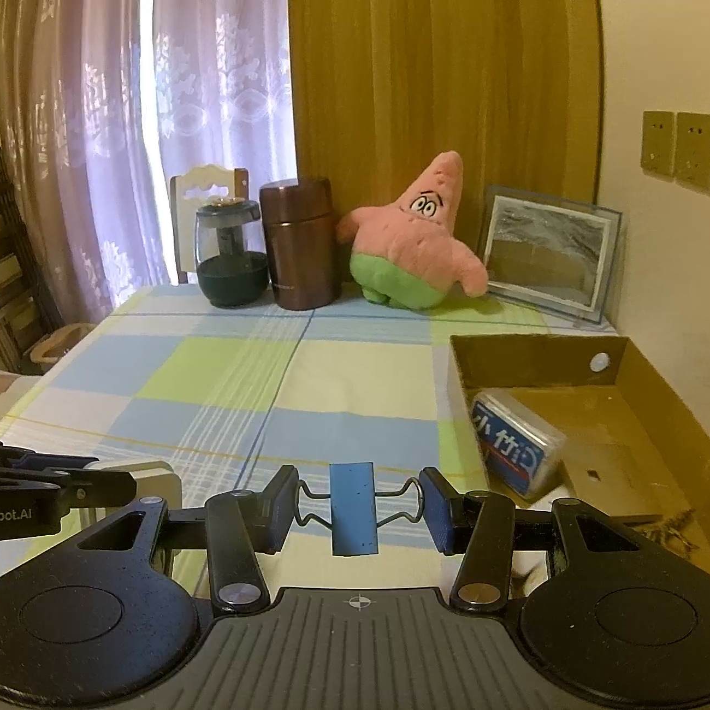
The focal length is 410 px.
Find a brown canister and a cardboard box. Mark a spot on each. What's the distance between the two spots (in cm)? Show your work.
Brown canister: pixel (297, 208), depth ≈ 54.0 cm
Cardboard box: pixel (622, 413), depth ≈ 37.2 cm
Offset in the image plane ≈ 46.1 cm
Depth offset = 54.0 - 37.2 = 16.8 cm
Total distance = √(offset in the image plane² + depth offset²) = √(46.1² + 16.8²) = 49.1 cm
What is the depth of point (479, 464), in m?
0.247
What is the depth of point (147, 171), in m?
1.336
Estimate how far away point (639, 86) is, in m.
0.350
